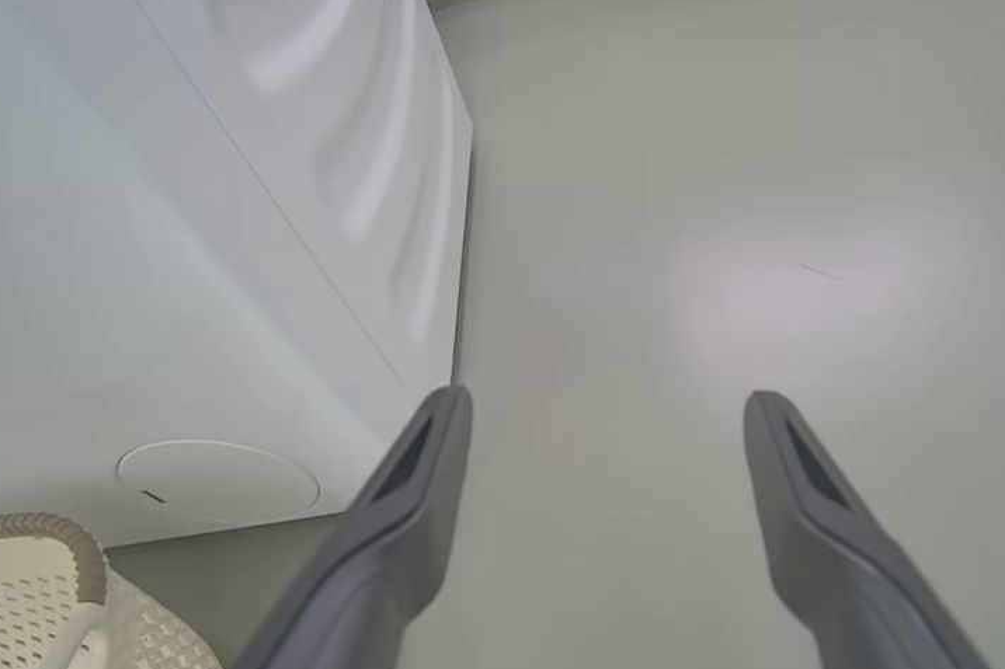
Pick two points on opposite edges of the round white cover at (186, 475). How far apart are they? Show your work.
Real span ≈ 10.3 cm
Edge pixels: (119, 459), (312, 507)
Span in the image = √((312 - 119)² + (507 - 459)²) = 199 px
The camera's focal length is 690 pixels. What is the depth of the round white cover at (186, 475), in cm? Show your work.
Depth = focal length × real span / span in the image = 690 × 10.3 / 199 = 35.7 cm
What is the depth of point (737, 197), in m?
0.528
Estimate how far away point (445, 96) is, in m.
0.565
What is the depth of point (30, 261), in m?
0.240
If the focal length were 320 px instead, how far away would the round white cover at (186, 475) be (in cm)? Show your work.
Depth = focal length × real span / span in the image = 320 × 10.3 / 199 = 16.6 cm
